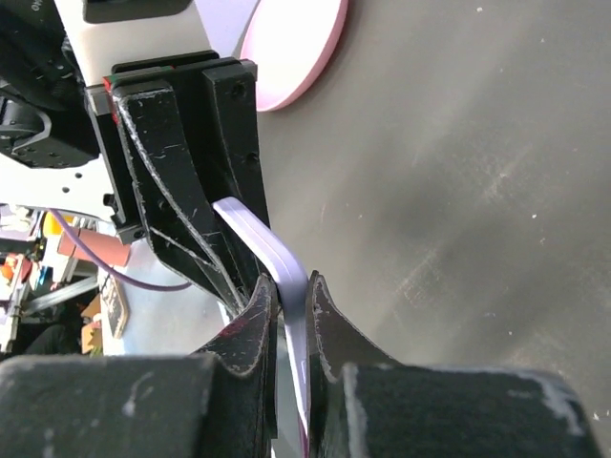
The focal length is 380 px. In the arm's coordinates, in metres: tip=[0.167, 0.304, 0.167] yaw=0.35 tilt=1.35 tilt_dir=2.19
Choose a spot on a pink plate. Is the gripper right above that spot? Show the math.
Pink plate: pixel (291, 37)
Where the gripper would land: (472, 316)
Offset right in the picture: about -0.167 m
Offset up in the picture: about 0.361 m
Picture right, in the arm's axes = (cos(yaw), sin(yaw)) = (cos(0.35), sin(0.35)) = (0.939, 0.343)
Picture up, in the arm's axes = (-sin(yaw), cos(yaw)) = (-0.343, 0.939)
Move = offset right * picture right + offset up * picture up = -0.167 * (0.939, 0.343) + 0.361 * (-0.343, 0.939) = (-0.281, 0.282) m
New position = tip + move = (0.167, 0.304) + (-0.281, 0.282) = (-0.114, 0.586) m
Distance to move = sqrt((-0.281)^2 + 0.282^2) = 0.398 m
Lined up (within 0.02 m)? 0.398 >= 0.02, so no
